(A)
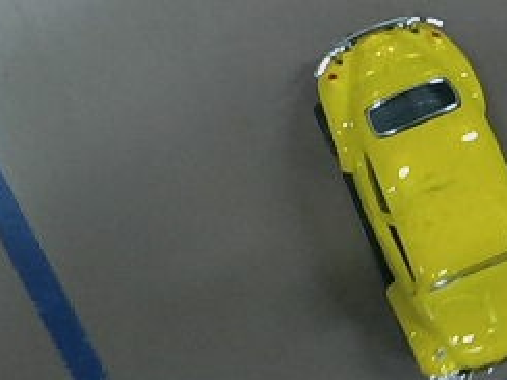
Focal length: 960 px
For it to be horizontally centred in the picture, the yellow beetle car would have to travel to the left.
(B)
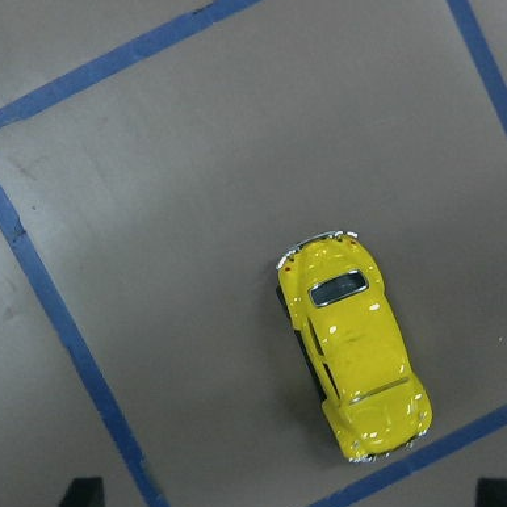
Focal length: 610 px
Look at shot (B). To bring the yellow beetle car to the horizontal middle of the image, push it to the left.
